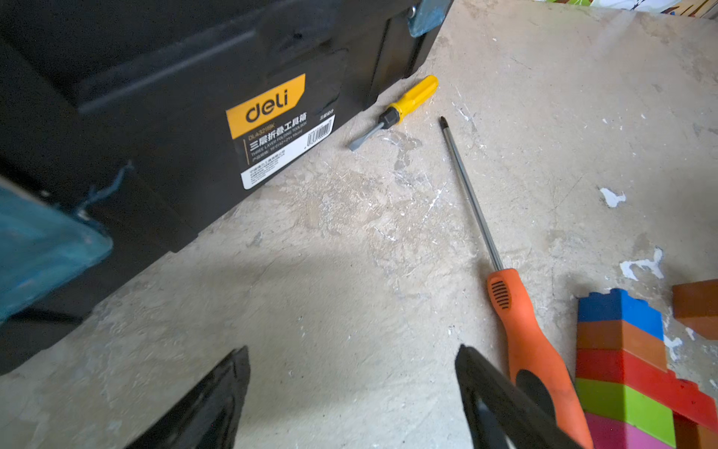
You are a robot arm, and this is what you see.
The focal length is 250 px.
If the gripper shifted slightly left, as seen from its camera, would its distance to the blue brick located at (611,306) become larger or smaller?
larger

To wedge a folded napkin into the gap between the orange-handled screwdriver located at (537,367) and the yellow-handled screwdriver located at (422,91), which side of the yellow-handled screwdriver located at (422,91) should it go against, from the camera's view: left or right?
right

If an object at the centre and the black toolbox located at (200,92) were listed from right to left, would the black toolbox located at (200,92) be listed after or before the centre object?
after

Would it be wrong to say the orange-handled screwdriver located at (537,367) is in the left half of the picture?
yes

If a pointer landed on the yellow-handled screwdriver located at (422,91) when it was meant for the blue brick located at (611,306), which direction would correct it, right or left?
right

